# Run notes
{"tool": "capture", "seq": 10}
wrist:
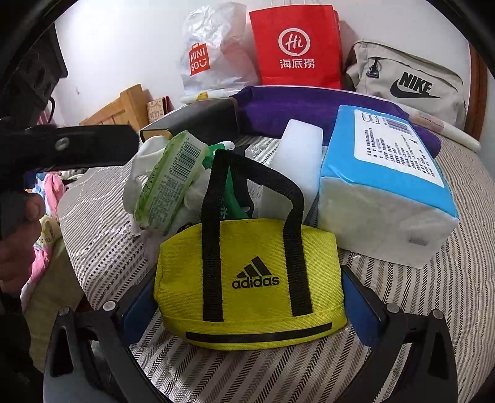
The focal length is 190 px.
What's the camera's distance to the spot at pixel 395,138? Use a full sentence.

Along the camera's viewing axis, the spot at pixel 395,138 is 10.7 centimeters out.

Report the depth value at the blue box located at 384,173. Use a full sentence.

In camera coordinates, the blue box located at 384,173 has a depth of 8.0 centimeters.

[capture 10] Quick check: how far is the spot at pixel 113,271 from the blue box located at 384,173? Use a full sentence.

The blue box located at 384,173 lies at a distance from the spot at pixel 113,271 of about 21.3 centimeters.

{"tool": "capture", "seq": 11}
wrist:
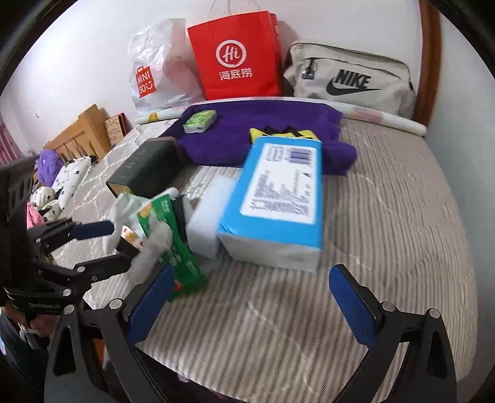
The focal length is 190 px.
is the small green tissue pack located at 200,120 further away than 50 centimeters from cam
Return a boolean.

False

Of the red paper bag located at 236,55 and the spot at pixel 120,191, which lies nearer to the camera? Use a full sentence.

Between the spot at pixel 120,191 and the red paper bag located at 236,55, the nearer to the camera turns out to be the spot at pixel 120,191.

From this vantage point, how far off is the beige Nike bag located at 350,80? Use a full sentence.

By my estimate, the beige Nike bag located at 350,80 is 33.0 centimeters from the camera.

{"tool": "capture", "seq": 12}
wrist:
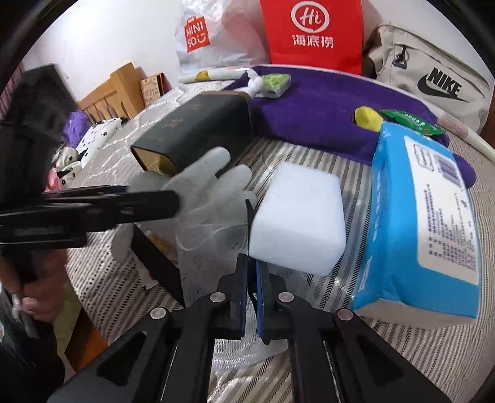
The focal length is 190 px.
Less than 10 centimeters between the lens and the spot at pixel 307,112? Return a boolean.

False

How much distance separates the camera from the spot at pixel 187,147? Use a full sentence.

The spot at pixel 187,147 is at a depth of 14.2 centimeters.

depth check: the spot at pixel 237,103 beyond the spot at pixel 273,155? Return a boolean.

False

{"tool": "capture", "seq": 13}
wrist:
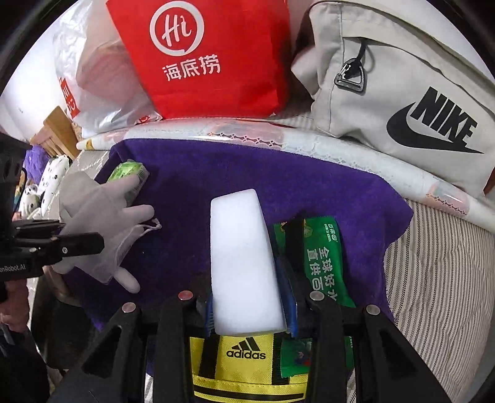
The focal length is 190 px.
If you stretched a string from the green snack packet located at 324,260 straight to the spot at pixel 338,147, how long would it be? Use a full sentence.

The 3D distance between the green snack packet located at 324,260 and the spot at pixel 338,147 comes to 10.5 centimeters.

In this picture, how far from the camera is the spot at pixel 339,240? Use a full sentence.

The estimated depth of the spot at pixel 339,240 from the camera is 13.7 centimeters.

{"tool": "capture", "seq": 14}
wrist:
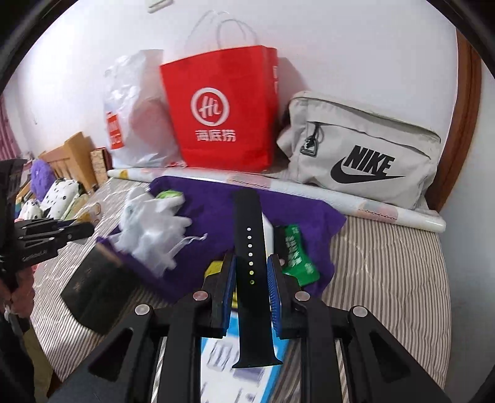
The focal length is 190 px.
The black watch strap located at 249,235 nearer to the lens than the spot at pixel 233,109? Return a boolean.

True

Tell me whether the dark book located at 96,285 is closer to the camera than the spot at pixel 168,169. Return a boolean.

True

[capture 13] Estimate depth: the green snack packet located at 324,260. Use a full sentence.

The depth of the green snack packet located at 324,260 is 12.7 centimeters.

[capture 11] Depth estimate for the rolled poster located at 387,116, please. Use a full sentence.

By my estimate, the rolled poster located at 387,116 is 33.0 centimeters from the camera.

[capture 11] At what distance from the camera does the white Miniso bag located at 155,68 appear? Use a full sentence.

The white Miniso bag located at 155,68 appears at a camera distance of 38.2 centimeters.

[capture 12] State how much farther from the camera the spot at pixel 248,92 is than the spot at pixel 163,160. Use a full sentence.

The depth gap between the spot at pixel 163,160 and the farther spot at pixel 248,92 is 10.3 centimeters.

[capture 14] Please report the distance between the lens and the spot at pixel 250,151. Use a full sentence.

By my estimate, the spot at pixel 250,151 is 38.4 centimeters from the camera.

